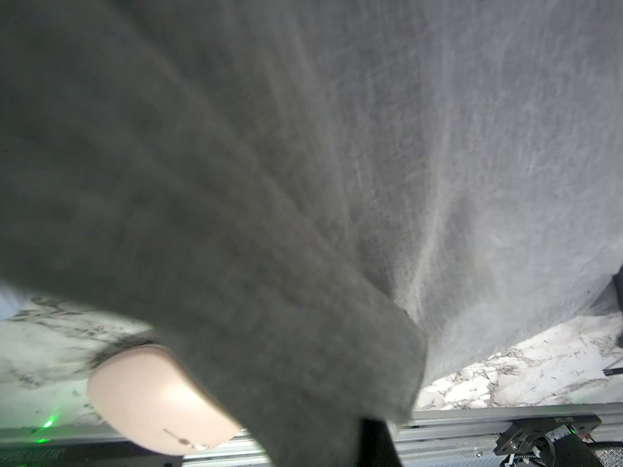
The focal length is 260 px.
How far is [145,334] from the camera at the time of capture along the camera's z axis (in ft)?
0.513

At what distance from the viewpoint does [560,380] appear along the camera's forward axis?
0.306 metres

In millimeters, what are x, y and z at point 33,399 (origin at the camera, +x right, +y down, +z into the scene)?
(-162, 91, 167)

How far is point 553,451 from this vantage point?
32.9 cm

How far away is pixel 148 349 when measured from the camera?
0.506ft

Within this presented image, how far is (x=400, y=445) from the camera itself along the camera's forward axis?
1.002ft

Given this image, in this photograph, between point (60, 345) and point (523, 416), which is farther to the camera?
point (523, 416)

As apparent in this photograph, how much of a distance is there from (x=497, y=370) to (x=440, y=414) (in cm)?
8.0

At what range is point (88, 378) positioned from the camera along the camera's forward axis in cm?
16.8

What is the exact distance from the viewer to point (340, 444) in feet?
0.213

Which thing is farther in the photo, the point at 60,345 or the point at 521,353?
the point at 521,353

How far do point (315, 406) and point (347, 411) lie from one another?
0.043 meters

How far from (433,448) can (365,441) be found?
37.8 cm

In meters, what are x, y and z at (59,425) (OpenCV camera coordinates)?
(-0.161, 0.115, 0.182)

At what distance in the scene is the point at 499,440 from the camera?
1.172ft

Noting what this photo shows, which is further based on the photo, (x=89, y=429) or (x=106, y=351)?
(x=89, y=429)

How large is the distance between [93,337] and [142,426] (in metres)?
0.059
